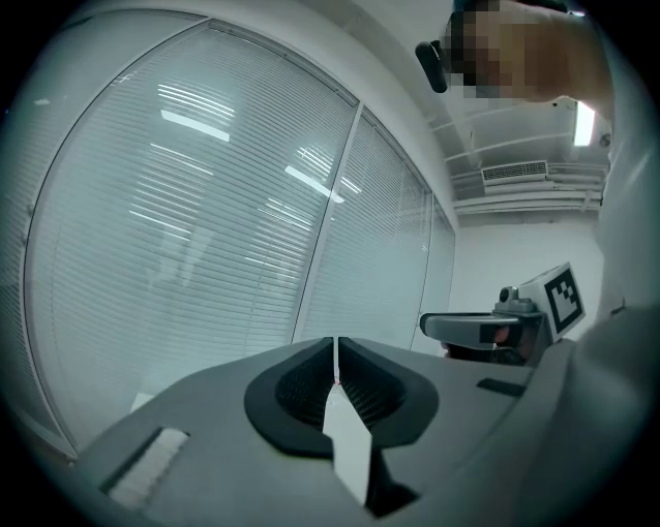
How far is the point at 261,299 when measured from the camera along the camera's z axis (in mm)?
502

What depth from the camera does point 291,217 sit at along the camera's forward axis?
552mm

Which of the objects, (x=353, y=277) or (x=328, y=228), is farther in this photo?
(x=353, y=277)

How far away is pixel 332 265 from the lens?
66.6 centimetres

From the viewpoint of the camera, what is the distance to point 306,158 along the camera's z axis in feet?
1.86

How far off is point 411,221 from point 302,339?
108.2cm

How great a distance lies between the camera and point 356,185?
74.2 cm

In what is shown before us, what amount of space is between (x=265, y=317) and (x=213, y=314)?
0.565 feet

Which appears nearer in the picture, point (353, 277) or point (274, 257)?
point (274, 257)

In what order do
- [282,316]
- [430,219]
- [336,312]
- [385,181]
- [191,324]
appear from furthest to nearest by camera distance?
[430,219]
[385,181]
[336,312]
[282,316]
[191,324]

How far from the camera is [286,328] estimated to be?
557 mm

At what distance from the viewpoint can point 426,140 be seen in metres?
1.35

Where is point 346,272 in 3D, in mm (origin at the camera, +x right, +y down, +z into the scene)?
(74, 41, 712)

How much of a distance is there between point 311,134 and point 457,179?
2511 mm

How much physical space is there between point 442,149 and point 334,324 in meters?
2.79

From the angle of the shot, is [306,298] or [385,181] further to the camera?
[385,181]

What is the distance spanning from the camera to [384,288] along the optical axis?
0.89 metres

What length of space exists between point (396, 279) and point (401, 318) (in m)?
0.31

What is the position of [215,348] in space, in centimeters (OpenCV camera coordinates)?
(-37.2, 27.9, 40.5)

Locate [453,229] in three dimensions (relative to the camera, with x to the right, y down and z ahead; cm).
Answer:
(175.1, -47.7, 184.6)

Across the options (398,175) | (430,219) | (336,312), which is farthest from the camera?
(430,219)

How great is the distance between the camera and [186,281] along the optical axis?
36.0cm

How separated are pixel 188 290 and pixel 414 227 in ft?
4.45
